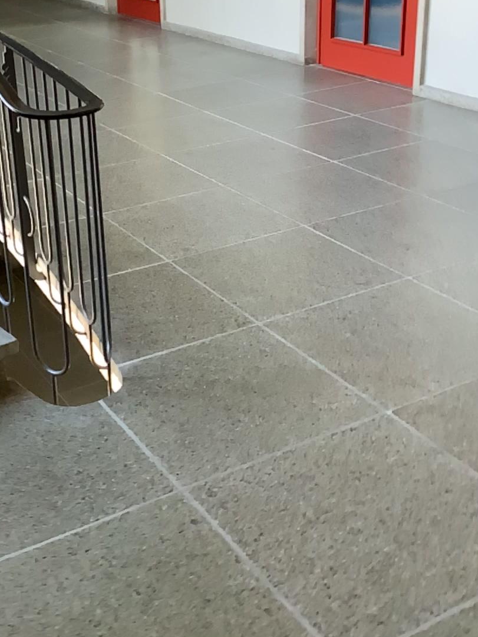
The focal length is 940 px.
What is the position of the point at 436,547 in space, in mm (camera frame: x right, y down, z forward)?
(458, 531, 2295)

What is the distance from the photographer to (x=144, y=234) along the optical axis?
4080mm

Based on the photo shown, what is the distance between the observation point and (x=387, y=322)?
10.9ft

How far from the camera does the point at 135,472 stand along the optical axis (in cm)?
256

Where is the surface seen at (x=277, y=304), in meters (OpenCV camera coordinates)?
(0.14, -0.05, 3.45)

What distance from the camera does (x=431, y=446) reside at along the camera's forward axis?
2659 mm

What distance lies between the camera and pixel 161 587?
2172 mm

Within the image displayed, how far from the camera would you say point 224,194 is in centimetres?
451

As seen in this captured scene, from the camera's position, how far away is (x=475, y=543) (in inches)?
90.9

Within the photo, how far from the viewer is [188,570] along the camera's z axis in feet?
7.30

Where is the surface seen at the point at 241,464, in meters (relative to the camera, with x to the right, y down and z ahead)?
(0.01, 0.39, 2.59)

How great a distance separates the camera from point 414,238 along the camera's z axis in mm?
4003
